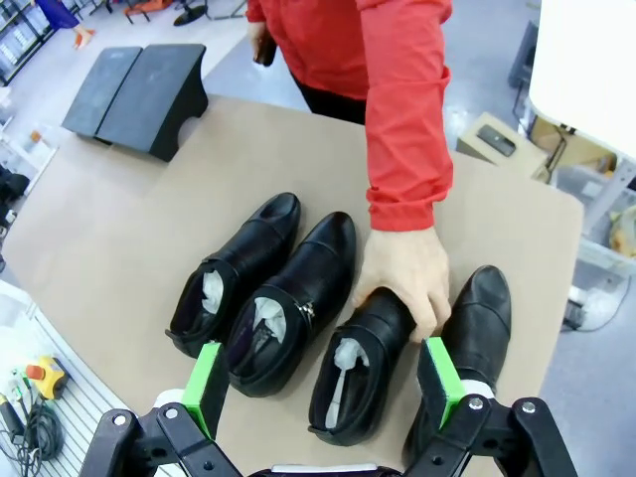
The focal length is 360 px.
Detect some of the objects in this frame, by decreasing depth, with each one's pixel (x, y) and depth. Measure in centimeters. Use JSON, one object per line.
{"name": "clear plastic bin", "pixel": [583, 183], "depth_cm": 129.0}
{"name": "beige box", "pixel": [529, 160], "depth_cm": 124.5}
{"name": "cardboard box", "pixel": [578, 150], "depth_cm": 116.7}

